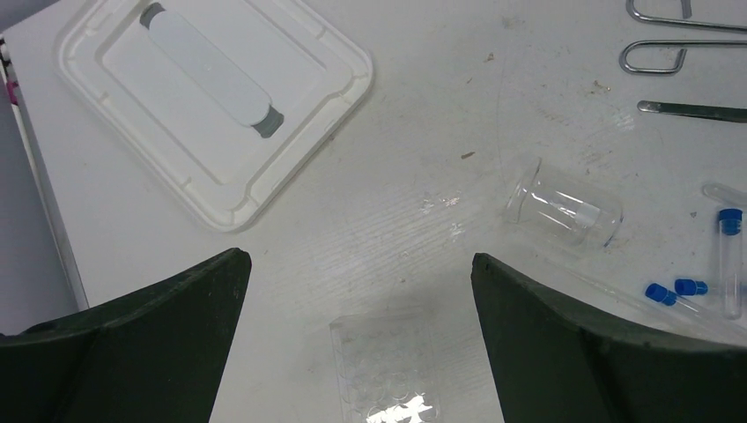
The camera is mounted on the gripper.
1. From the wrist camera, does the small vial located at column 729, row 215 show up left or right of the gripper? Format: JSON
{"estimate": "right"}
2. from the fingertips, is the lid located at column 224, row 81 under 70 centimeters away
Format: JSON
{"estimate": true}
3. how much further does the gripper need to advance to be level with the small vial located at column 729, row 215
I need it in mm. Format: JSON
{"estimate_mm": 107}
